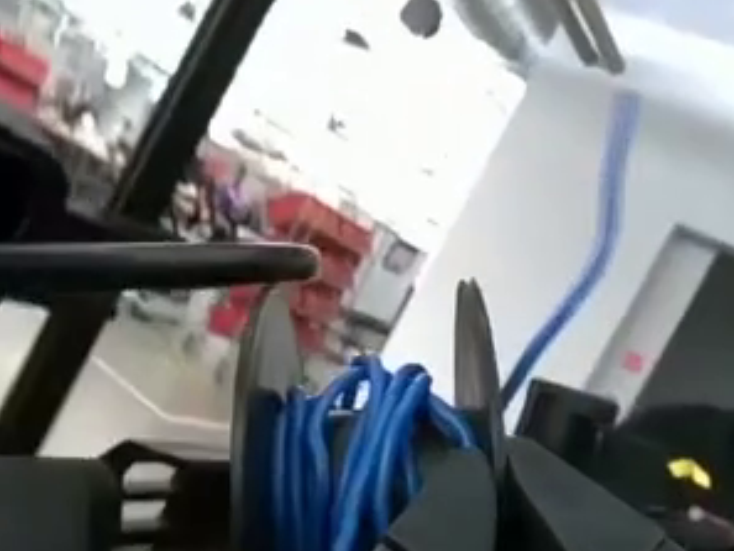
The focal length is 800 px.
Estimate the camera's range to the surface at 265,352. The camera sees the surface at 265,352 at a depth of 12 centimeters.
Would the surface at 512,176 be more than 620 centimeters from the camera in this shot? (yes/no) no
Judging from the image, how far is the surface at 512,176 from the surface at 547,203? The actual distance between the surface at 512,176 and the surface at 547,203 is close to 22 centimeters.
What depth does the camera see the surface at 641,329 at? In this image, the depth of the surface at 641,329 is roughly 336 centimeters.
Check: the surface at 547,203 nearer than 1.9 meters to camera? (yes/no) no
